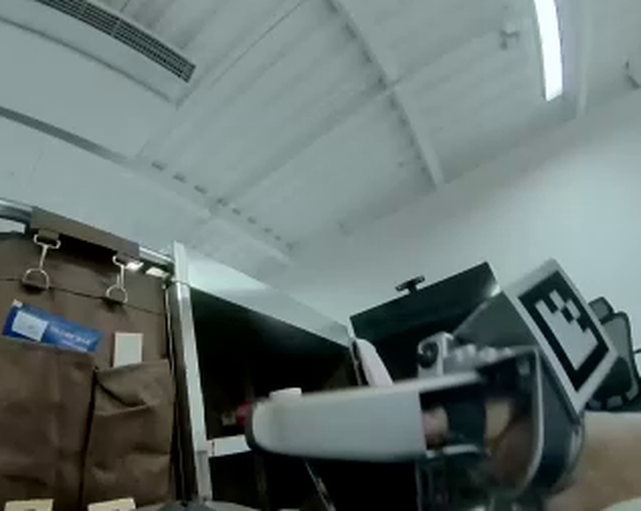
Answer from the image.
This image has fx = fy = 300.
- Which object has the greater depth, pixel <201, 71> or the organizer at <53, 445>?
= pixel <201, 71>
- What's the distance from my viewpoint to pixel <23, 162>, in cm? Number only.
= 169
- Depth order question: does pixel <302, 188> come after pixel <120, 249> going away from the camera? True or false?
= true
- Tell which is farther away: pixel <330, 217> or pixel <310, 146>.
= pixel <330, 217>
- What's the camera's distance to pixel <308, 75>, in cm? Number only.
= 244
